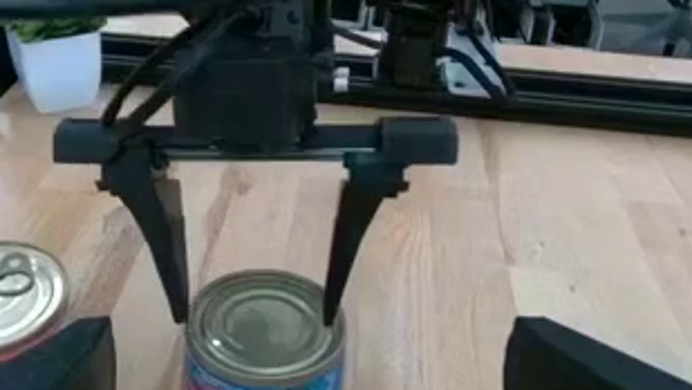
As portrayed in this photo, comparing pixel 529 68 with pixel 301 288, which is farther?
pixel 529 68

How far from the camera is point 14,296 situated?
0.34 meters

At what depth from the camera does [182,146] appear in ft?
1.09

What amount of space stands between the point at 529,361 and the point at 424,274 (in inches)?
14.33

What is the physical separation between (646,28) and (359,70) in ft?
8.73

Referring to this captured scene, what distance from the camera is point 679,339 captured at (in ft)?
1.44

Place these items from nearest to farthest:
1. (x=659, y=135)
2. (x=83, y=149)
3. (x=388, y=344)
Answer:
1. (x=83, y=149)
2. (x=388, y=344)
3. (x=659, y=135)

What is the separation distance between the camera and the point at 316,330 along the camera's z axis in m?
0.35

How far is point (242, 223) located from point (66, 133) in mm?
190

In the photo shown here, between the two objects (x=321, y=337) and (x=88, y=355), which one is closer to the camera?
(x=88, y=355)

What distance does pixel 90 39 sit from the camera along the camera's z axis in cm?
56.8

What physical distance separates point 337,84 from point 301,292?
1.029 ft

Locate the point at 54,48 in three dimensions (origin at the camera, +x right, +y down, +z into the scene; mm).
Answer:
(-232, -117, 553)

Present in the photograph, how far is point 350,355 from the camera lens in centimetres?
39.7

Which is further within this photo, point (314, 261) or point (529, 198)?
point (529, 198)

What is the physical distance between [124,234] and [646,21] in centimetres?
300.4

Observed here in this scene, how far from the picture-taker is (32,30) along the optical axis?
537 millimetres

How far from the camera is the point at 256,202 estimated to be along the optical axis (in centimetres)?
51.0

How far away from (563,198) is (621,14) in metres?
2.80

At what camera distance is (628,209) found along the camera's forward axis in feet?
1.80

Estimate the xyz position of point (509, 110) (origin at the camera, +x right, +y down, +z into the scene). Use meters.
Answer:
(0.136, -0.071, 0.649)

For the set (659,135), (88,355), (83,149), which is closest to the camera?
(88,355)

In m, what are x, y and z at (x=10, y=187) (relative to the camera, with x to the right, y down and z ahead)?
(-0.243, -0.006, 0.494)
